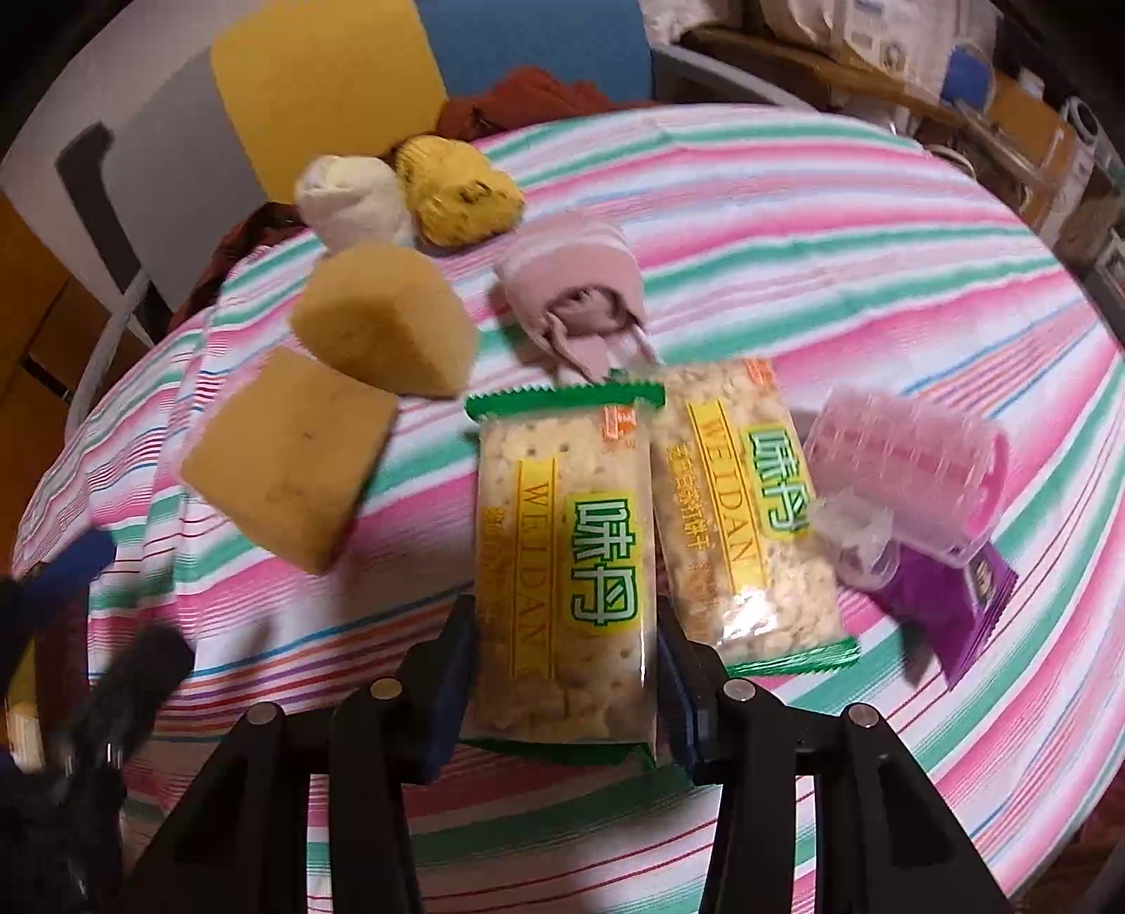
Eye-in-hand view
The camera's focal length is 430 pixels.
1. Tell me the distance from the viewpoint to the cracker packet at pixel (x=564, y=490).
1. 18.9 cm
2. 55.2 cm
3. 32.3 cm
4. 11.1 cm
4.
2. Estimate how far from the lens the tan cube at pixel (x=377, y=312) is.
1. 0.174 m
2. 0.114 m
2.
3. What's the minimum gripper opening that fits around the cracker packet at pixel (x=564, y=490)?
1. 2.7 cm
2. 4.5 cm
2.
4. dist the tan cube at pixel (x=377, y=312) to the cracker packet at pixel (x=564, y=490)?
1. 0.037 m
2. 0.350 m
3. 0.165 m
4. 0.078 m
4.
